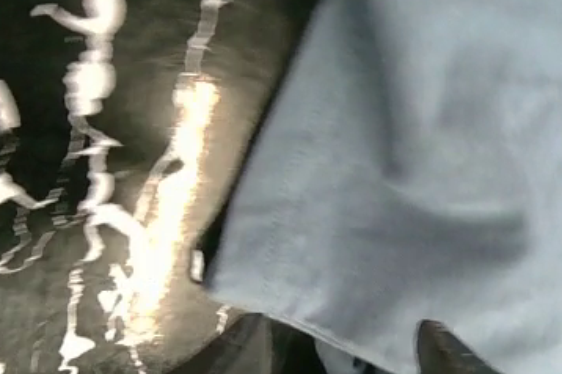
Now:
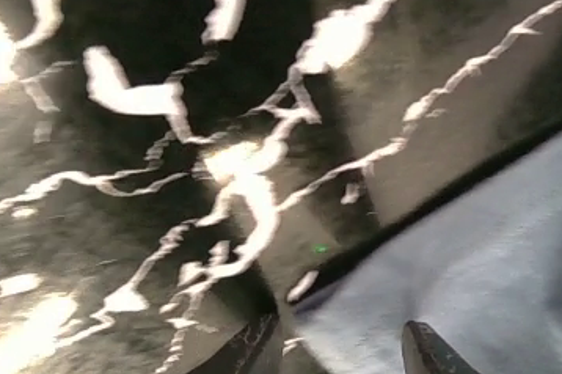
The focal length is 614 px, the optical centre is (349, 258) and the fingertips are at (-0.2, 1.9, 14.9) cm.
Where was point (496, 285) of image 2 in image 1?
[338, 183]
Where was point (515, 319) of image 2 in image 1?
[368, 200]
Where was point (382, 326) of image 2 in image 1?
[272, 260]
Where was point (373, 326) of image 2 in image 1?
[266, 263]
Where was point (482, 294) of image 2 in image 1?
[333, 196]
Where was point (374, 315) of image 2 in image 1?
[260, 255]
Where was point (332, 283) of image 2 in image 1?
[216, 251]
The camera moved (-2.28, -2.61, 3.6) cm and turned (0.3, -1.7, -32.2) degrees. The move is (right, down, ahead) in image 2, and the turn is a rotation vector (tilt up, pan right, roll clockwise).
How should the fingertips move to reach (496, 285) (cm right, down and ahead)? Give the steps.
Match in image 1: (338, 183)
Lens distortion: small
With the camera's turn undone = (338, 183) rotated by (-0.3, 1.7, 32.2) degrees = (396, 197)
Parallax in x = 396 - 496 = -100 px
Pixels from centre = 396 - 349 = 47 px
Depth = (focal length * move right - pixels from centre * move ahead) / parallax = (614 * (-2.28) - 47 * 3.6) / (-100) = (-1399.92 - 169.2) / (-100) = -1569.12 / (-100) = 15.7 cm
Right of the camera = (x - centre x) * depth / focal length = (496 - 349) * 15.7 / 614 = 3.8 cm
Down from the camera = (y - centre y) * depth / focal length = (285 - 258) * 15.7 / 614 = 0.7 cm
Offset = (right, down, depth) - fingertips = (3.8, 0.7, 15.7) - (-0.2, 1.9, 14.9) = (4.0, -1.2, 0.8) cm
Between the fingers? maybe
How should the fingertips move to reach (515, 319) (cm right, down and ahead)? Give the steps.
Match in image 1: (368, 200)
Lens distortion: small
With the camera's turn undone = (368, 200) rotated by (-0.3, 1.7, 32.2) degrees = (412, 227)
Parallax in x = 412 - 515 = -103 px
Pixels from centre = 412 - 349 = 63 px
Depth = (focal length * move right - pixels from centre * move ahead) / parallax = (614 * (-2.28) - 63 * 3.6) / (-103) = (-1399.92 - 226.8) / (-103) = -1626.72 / (-103) = 15.8 cm
Right of the camera = (x - centre x) * depth / focal length = (515 - 349) * 15.8 / 614 = 4.3 cm
Down from the camera = (y - centre y) * depth / focal length = (319 - 258) * 15.8 / 614 = 1.6 cm
Offset = (right, down, depth) - fingertips = (4.3, 1.6, 15.8) - (-0.2, 1.9, 14.9) = (4.5, -0.3, 0.9) cm
Between the fingers? maybe
